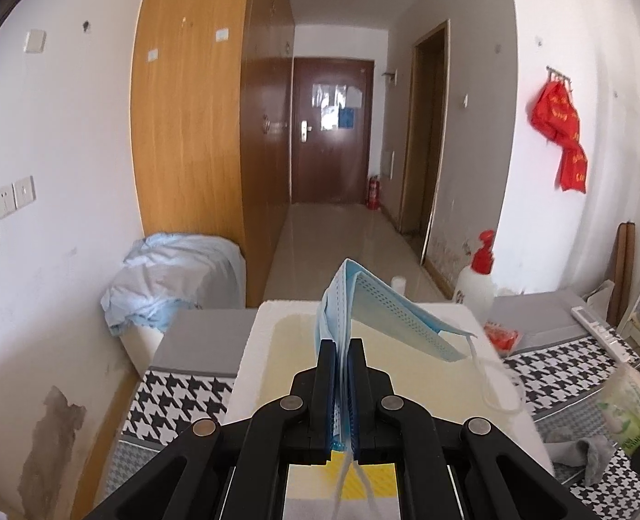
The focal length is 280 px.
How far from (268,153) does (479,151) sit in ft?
4.701

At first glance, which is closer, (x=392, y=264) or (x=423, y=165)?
(x=392, y=264)

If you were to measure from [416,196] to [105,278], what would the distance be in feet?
8.762

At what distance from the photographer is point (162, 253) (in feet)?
3.922

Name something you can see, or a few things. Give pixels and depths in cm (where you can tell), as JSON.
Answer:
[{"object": "folded blue face mask", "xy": [384, 309], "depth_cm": 14.1}, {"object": "open white foam box", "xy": [256, 345], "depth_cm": 18.5}, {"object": "grey sock", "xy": [585, 451]}]

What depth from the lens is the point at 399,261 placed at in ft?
7.719

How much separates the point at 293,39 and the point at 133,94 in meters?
2.726

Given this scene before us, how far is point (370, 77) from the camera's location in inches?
122.33

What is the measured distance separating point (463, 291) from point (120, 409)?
1428 millimetres

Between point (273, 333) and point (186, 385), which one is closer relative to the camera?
point (273, 333)

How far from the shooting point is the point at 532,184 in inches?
44.36

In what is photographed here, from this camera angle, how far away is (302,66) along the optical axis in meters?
3.037

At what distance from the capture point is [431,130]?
2.324 metres

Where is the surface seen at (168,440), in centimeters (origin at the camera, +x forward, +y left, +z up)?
(24.8, 18.5, -20.9)

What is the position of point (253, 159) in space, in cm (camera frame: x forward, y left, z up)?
(147.7, 37.3, 55.8)

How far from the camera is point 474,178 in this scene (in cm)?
144.8

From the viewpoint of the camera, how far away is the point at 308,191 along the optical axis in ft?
12.455

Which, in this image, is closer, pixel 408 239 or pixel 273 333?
pixel 273 333
